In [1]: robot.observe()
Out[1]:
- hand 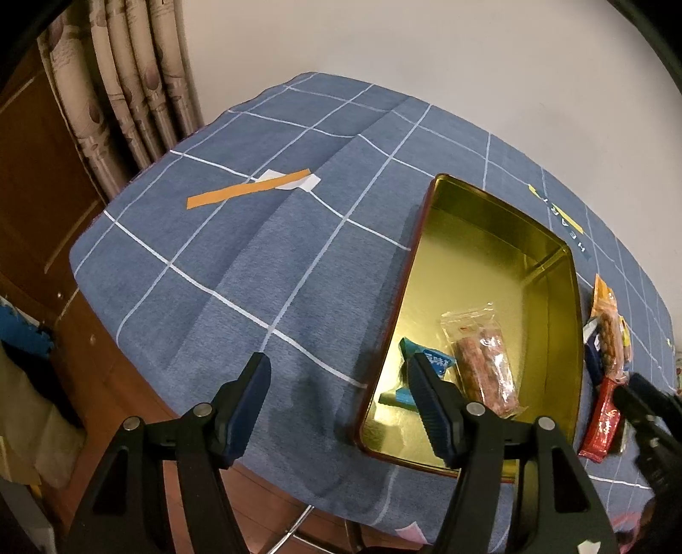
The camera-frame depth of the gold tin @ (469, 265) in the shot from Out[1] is 9.0 inches.
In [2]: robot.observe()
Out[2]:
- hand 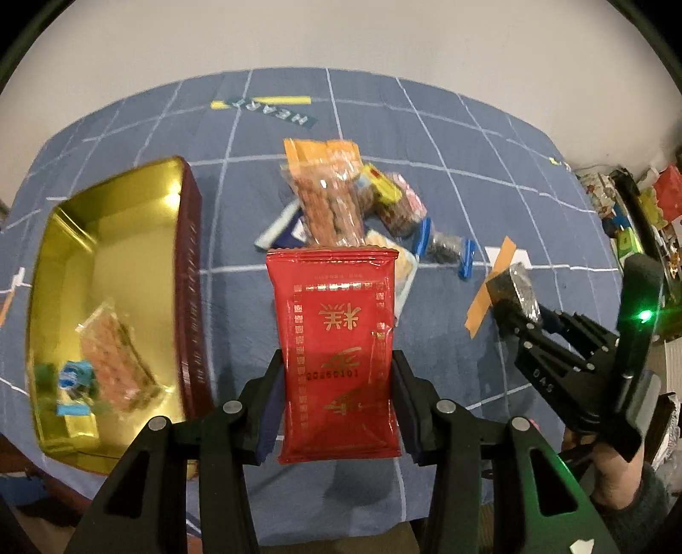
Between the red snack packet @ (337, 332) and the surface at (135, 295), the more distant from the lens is the surface at (135, 295).
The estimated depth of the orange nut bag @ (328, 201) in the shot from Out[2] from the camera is 7.2 inches.
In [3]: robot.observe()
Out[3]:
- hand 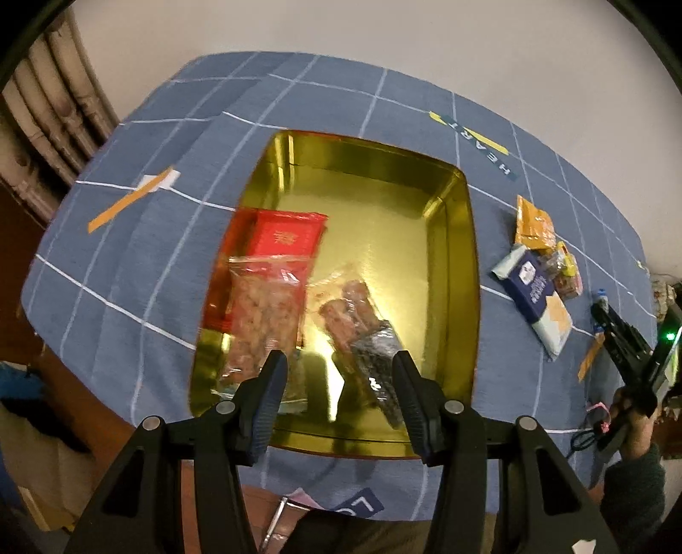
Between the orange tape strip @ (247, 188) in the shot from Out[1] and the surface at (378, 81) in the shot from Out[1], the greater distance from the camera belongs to the surface at (378, 81) in the shot from Out[1].
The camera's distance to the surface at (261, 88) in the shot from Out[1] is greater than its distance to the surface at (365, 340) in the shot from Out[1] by 13.1 inches.
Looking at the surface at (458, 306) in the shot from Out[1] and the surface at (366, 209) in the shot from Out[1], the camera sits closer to the surface at (458, 306) in the shot from Out[1].
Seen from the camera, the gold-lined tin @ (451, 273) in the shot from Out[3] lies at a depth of 8.5 inches.
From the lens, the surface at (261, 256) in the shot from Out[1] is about 7.7 inches away.
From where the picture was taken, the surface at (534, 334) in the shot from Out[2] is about 6.0 inches away.
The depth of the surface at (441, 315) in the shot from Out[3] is 8.3 inches.
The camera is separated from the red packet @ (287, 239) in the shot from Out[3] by 7.7 inches.
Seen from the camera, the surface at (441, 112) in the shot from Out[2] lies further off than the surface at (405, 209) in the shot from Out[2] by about 4.8 inches.
